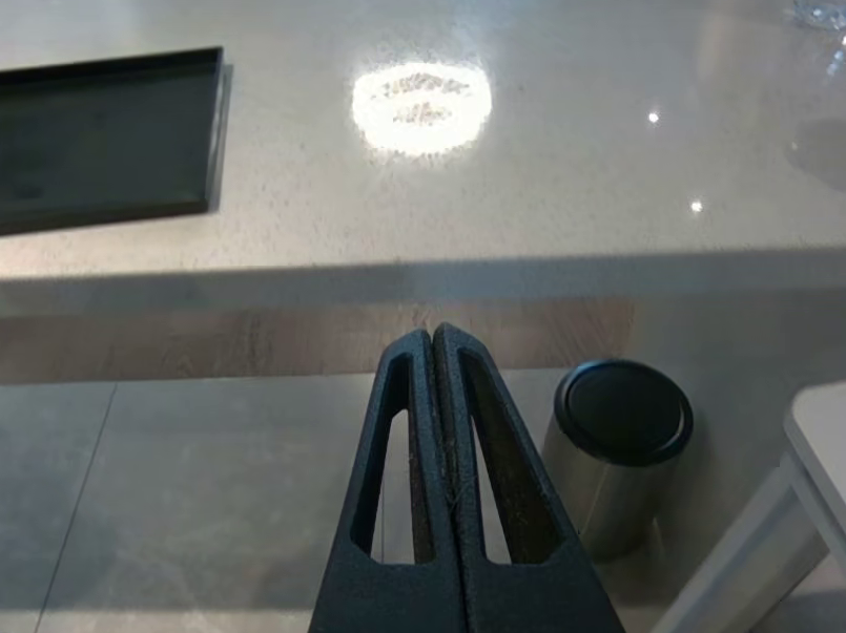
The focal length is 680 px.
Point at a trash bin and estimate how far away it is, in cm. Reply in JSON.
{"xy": [621, 425], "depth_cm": 98.2}
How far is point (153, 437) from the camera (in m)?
1.378
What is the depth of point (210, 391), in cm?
144.5
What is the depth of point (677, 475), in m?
1.096
